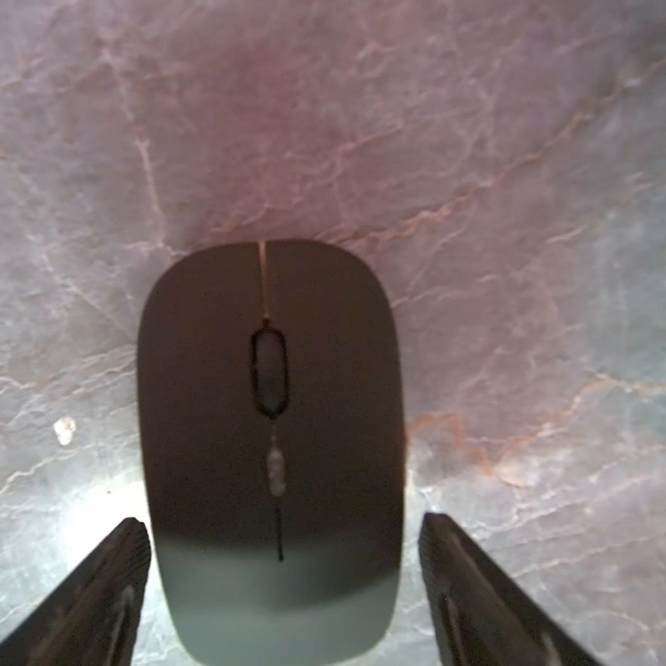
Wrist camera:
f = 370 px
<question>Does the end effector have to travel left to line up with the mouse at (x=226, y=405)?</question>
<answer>yes</answer>
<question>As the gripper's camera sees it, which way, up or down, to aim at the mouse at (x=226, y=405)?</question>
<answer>Up, in the image.</answer>
